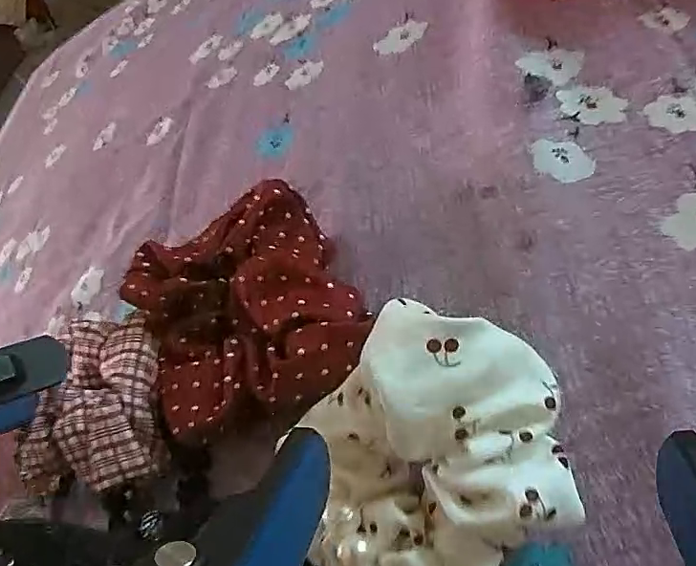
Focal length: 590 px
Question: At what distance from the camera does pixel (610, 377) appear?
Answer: 14.7 centimetres, roughly.

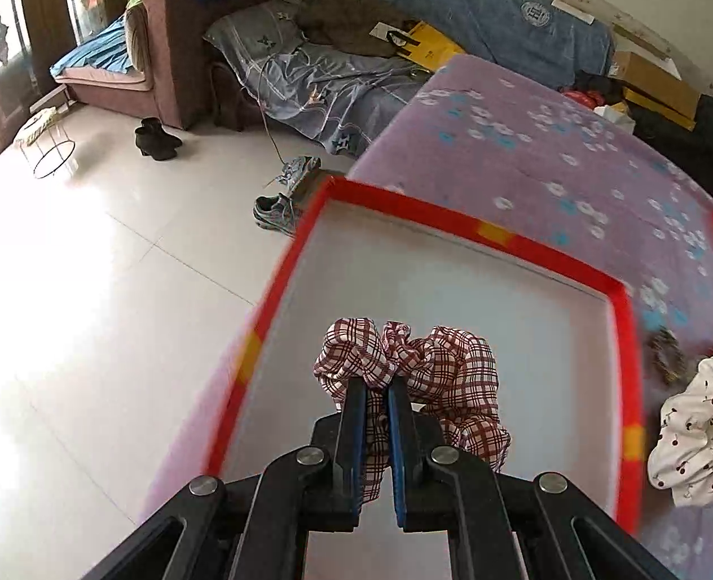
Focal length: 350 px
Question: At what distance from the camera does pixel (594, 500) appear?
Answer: 16.5 centimetres, roughly.

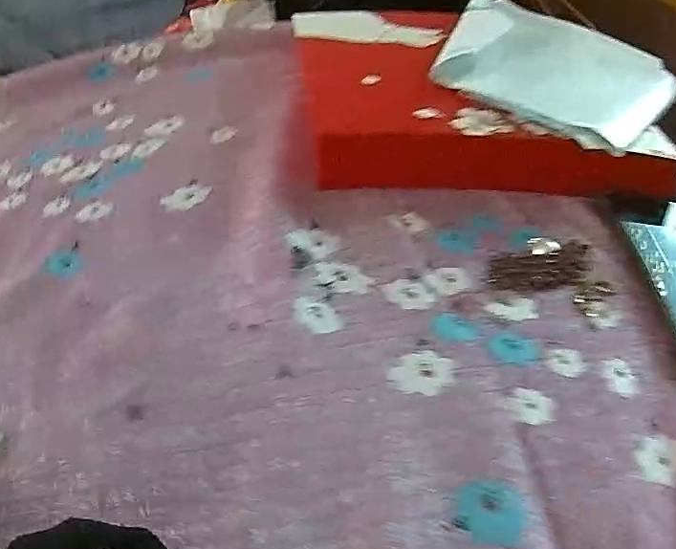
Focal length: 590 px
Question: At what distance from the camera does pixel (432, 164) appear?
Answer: 32.8 centimetres, roughly.

